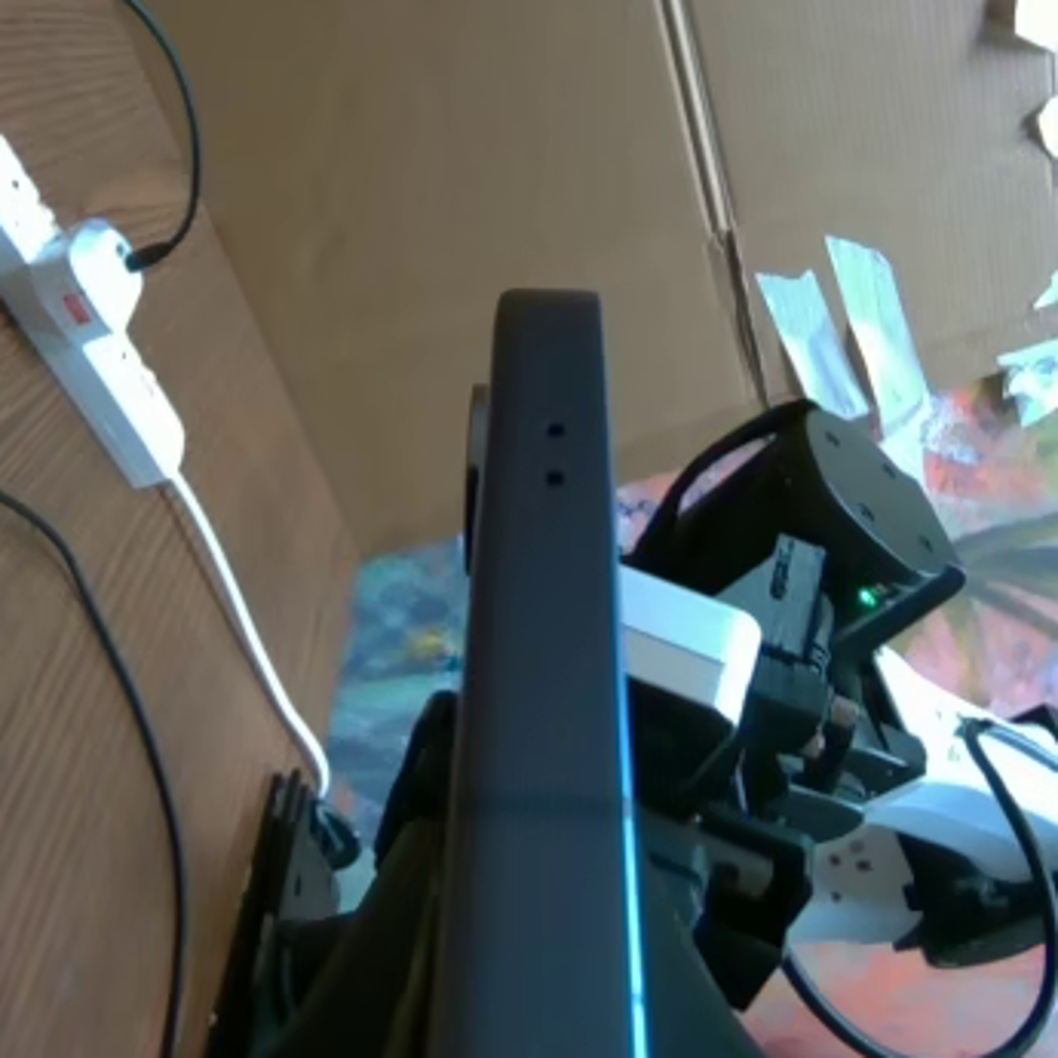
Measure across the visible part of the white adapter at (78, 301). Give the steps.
Physical size ~ 6.3 cm
Edges: (30, 336), (127, 267)
Size in the image = sqrt((127 - 30)**2 + (336 - 267)**2) = 119 px
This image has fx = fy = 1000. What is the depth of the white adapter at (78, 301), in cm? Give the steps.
Depth = focal length * physical size / size in the image = 1000 * 6.3 / 119 = 52.9 cm
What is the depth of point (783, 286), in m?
0.955
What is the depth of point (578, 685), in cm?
8.0
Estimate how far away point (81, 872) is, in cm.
44.3
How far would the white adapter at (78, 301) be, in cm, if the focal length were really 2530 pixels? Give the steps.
Depth = focal length * physical size / size in the image = 2530 * 6.3 / 119 = 133.9 cm
